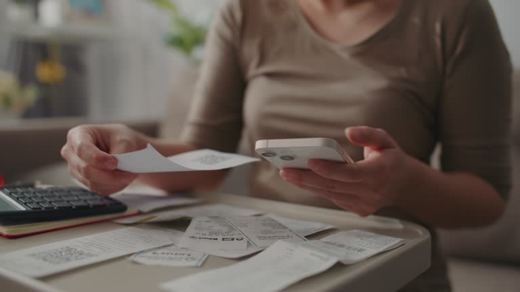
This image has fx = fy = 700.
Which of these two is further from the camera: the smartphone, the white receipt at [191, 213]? white receipt
